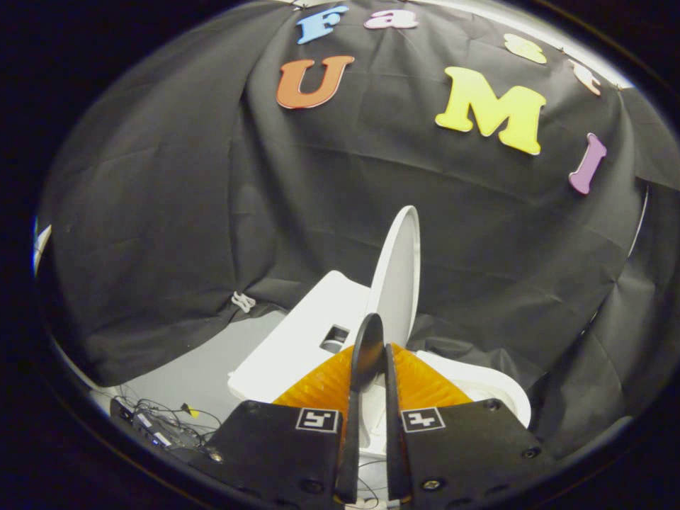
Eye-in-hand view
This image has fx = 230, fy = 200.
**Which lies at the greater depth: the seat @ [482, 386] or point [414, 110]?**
Point [414, 110]

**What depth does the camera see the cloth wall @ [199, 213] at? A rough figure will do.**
90 cm

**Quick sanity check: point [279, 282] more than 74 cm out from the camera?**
Yes

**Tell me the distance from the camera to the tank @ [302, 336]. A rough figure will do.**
35 cm

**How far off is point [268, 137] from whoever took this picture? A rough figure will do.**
88 cm

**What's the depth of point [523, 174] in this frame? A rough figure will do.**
57 cm

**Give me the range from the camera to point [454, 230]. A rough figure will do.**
80 cm

